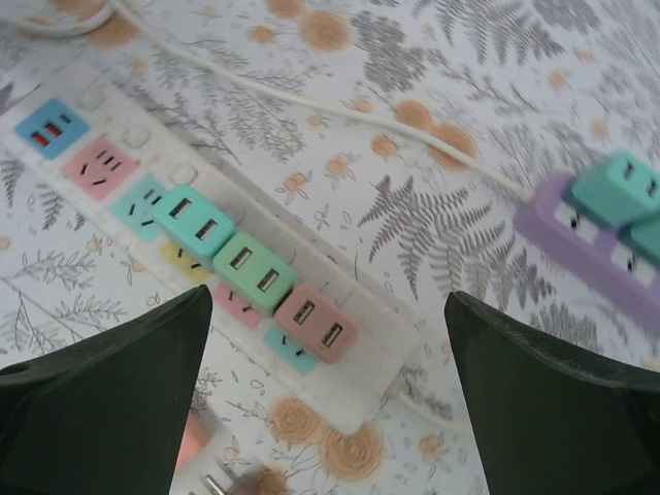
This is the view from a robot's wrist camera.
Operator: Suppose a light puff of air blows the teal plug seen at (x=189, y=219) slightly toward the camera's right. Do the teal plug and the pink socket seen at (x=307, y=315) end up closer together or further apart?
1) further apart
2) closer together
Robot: 2
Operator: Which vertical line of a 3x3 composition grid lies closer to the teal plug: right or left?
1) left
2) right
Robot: 1
